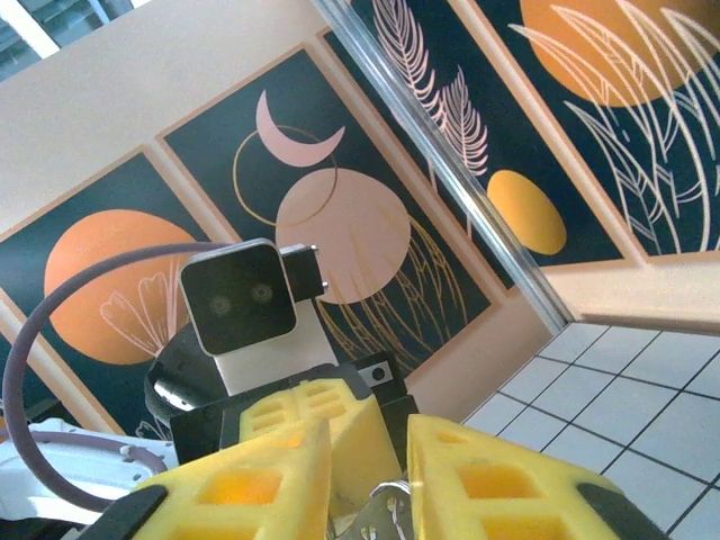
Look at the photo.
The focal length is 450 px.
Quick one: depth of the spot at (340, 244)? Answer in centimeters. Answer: approx. 83 cm
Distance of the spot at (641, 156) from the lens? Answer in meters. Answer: approx. 0.52 m
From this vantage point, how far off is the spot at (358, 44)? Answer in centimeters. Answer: approx. 82 cm
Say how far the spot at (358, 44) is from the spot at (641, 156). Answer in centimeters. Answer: approx. 54 cm
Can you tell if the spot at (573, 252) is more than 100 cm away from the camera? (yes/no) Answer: no
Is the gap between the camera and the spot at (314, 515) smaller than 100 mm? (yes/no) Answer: yes
